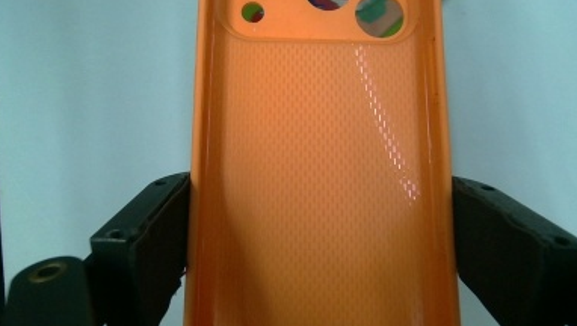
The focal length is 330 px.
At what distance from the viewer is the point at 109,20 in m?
0.18

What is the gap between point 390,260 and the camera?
0.09m

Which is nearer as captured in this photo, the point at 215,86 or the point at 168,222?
the point at 168,222

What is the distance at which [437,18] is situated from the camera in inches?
3.63

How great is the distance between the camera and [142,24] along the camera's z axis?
0.18 metres

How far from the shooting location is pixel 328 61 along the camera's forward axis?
3.79 inches

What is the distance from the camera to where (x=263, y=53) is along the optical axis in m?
0.10

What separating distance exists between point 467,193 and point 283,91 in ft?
0.18

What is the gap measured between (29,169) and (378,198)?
0.567 feet

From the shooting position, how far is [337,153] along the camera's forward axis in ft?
0.30

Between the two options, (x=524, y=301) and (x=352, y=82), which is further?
(x=352, y=82)

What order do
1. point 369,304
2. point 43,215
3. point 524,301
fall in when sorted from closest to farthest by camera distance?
point 524,301, point 369,304, point 43,215

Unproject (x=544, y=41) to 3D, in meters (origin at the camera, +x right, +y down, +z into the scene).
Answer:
(0.134, -0.064, 0.173)

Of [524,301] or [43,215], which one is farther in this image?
[43,215]

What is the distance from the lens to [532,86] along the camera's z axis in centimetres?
16.8

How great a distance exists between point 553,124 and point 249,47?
0.525ft

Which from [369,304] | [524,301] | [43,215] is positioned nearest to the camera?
[524,301]

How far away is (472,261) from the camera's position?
0.07m

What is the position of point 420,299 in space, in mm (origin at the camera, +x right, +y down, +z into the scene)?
(34, 35, 84)

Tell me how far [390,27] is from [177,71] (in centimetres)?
11.5

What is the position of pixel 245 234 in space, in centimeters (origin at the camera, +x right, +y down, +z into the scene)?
(-1.1, 1.9, 8.7)

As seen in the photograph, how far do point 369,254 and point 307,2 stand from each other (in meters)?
0.07

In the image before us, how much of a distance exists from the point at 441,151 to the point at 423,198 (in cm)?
1.3
